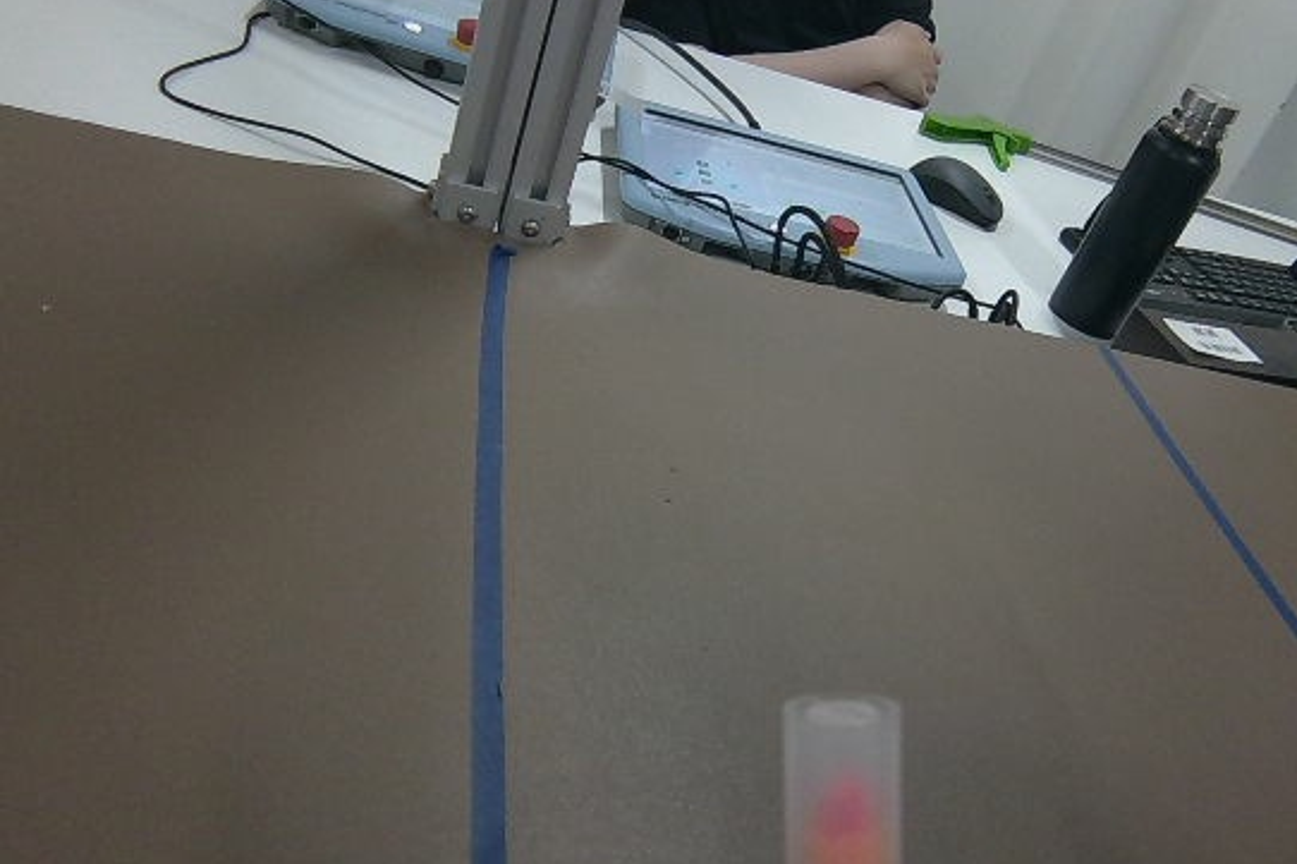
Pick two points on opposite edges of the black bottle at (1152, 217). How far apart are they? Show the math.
True size ≈ 6.9 cm
Edge pixels: (1111, 191), (1180, 235)
Size in the image = √((1180 - 1111)² + (235 - 191)²) = 82 px
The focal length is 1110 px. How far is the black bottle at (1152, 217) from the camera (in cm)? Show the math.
Distance = focal length × true size / size in the image = 1110 × 6.9 / 82 = 93.4 cm
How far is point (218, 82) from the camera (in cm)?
84.1
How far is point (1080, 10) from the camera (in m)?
2.589
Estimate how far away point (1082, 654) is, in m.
0.477
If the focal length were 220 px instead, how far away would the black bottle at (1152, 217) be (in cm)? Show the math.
Distance = focal length × true size / size in the image = 220 × 6.9 / 82 = 18.5 cm
